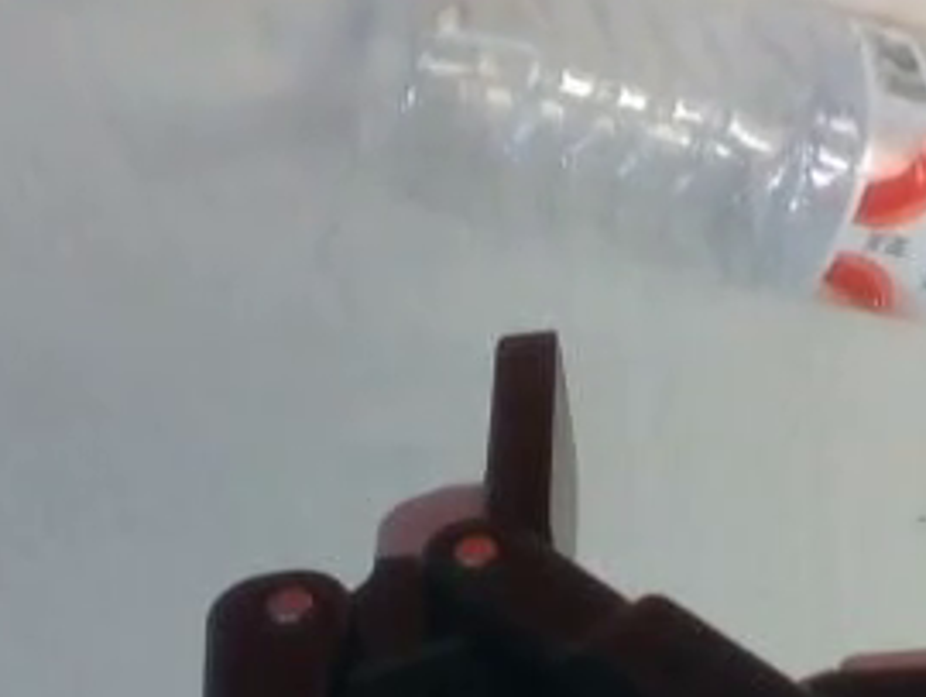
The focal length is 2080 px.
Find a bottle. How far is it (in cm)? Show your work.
Pixel: (694, 118)
Edge pixels: (756, 287), (833, 9)
Apparent size = sqrt((833 - 756)^2 + (287 - 9)^2) = 288 px
Actual size ≈ 6.7 cm
Depth = focal length * actual size / apparent size = 2080 * 6.7 / 288 = 48.4 cm
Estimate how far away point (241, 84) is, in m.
0.509
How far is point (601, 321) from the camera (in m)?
0.576
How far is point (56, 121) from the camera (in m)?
0.510
